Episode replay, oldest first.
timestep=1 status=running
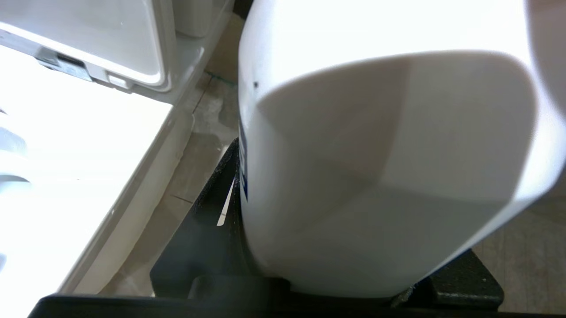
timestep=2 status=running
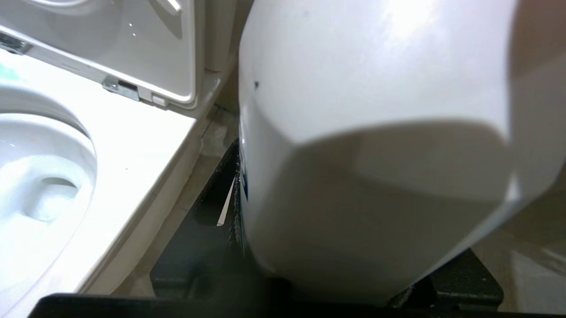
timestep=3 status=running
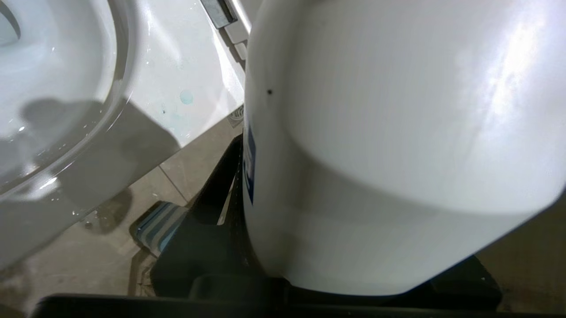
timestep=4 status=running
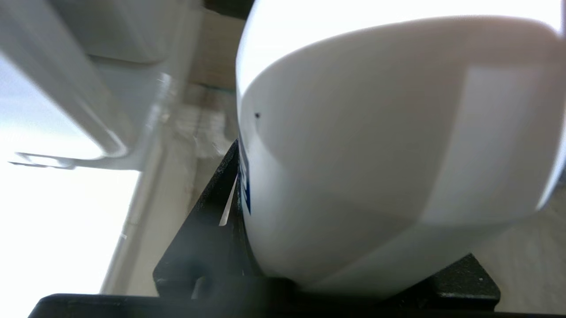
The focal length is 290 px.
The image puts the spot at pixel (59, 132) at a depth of 7 inches.
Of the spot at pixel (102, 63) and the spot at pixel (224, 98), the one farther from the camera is the spot at pixel (224, 98).
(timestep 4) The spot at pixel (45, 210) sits 8 inches from the camera.
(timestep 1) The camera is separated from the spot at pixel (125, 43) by 11 inches.
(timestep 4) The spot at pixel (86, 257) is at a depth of 8 inches.
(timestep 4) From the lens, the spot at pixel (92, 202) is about 9 inches away.
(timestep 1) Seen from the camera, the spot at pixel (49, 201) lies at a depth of 11 inches.
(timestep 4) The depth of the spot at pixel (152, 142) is 10 inches.
